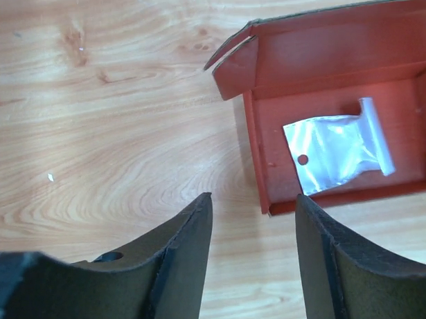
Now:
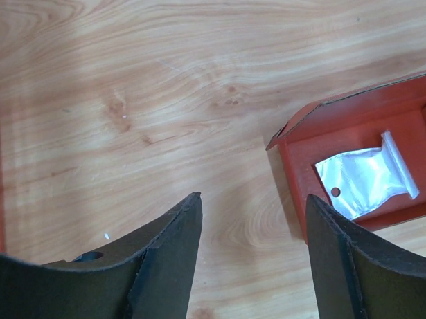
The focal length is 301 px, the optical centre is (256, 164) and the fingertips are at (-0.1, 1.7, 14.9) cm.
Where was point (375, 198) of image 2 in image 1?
[345, 172]
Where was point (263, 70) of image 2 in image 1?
[241, 14]
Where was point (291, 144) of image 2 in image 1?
[261, 101]
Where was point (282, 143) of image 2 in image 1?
[247, 96]
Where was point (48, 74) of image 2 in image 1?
out of view
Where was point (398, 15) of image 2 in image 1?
out of view
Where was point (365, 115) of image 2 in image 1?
[347, 76]
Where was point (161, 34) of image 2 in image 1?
out of view
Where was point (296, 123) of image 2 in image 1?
[248, 55]
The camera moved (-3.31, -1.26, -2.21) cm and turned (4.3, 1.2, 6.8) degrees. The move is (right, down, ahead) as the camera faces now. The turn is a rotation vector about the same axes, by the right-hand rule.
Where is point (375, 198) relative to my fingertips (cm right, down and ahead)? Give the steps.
In image 1: (345, 172)
Lens distortion: small
Corrected for the turn = (345, 172) rotated by (-4.3, -1.2, -6.8) degrees = (340, 184)
Shift in x = 340 - 375 = -35 px
Pixels from centre = 340 - 256 = 84 px
Depth = (focal length * move right - pixels from centre * move ahead) / shift = (301 * (-3.31) - 84 * (-2.21)) / (-35) = (-996.31 - (-185.64)) / (-35) = -810.67 / (-35) = 23.2 cm
Right of the camera = (x - centre x) * depth / focal length = (375 - 256) * 23.2 / 301 = 9.2 cm
Down from the camera = (y - centre y) * depth / focal length = (198 - 164) * 23.2 / 301 = 2.6 cm
From the fingertips = (right, down, depth) - fingertips = (9.2, 2.6, 23.2) - (-0.1, 1.7, 14.9) = (9.3, 0.9, 8.3) cm
Between the fingers? no
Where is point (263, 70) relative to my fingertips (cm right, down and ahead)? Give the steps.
In image 1: (241, 14)
Lens distortion: small
Corrected for the turn = (241, 14) rotated by (-4.3, -1.2, -6.8) degrees = (219, 44)
Shift in x = 219 - 263 = -44 px
Pixels from centre = 219 - 256 = -37 px
Depth = (focal length * move right - pixels from centre * move ahead) / shift = (301 * (-3.31) - (-37) * (-2.21)) / (-44) = (-996.31 - 81.77) / (-44) = -1078.08 / (-44) = 24.5 cm
Right of the camera = (x - centre x) * depth / focal length = (263 - 256) * 24.5 / 301 = 0.6 cm
Down from the camera = (y - centre y) * depth / focal length = (70 - 164) * 24.5 / 301 = -7.7 cm
From the fingertips = (right, down, depth) - fingertips = (0.6, -7.7, 24.5) - (-0.1, 1.7, 14.9) = (0.7, -9.4, 9.6) cm
Between the fingers? no
